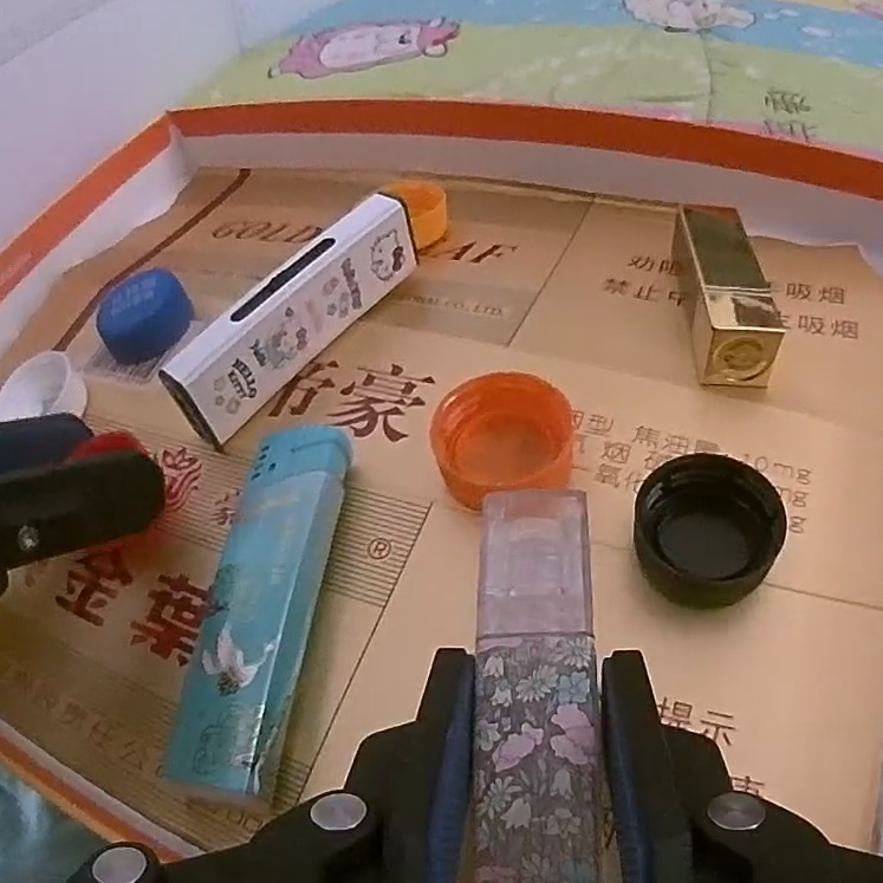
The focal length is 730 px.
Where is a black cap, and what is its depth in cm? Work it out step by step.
Pixel: (712, 523)
Endpoints: (634, 530), (786, 530)
Size in the image = 786 - 634 = 152 px
Physical size: about 3.0 cm
Distance = focal length * physical size / size in the image = 730 * 3.0 / 152 = 14.4 cm
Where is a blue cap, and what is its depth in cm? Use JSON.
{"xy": [147, 310], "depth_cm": 18.3}
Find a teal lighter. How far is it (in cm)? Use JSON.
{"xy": [239, 683], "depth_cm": 12.1}
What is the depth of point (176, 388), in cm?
15.1
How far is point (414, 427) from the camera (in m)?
0.168
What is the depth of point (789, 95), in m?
0.298
